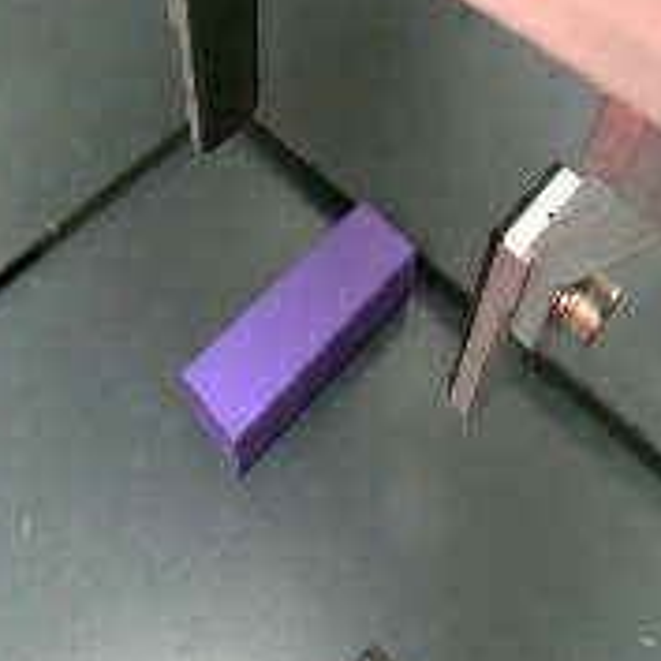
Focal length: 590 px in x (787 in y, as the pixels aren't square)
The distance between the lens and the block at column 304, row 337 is 22.6 cm.
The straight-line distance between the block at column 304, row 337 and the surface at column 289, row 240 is 6.4 cm.
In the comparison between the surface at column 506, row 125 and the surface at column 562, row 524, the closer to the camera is the surface at column 562, row 524.
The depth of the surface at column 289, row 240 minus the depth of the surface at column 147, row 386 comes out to 4.1 cm.
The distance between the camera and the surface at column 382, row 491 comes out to 21.9 cm.
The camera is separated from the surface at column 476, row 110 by 25.3 cm.
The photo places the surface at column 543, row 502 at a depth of 21.8 cm.
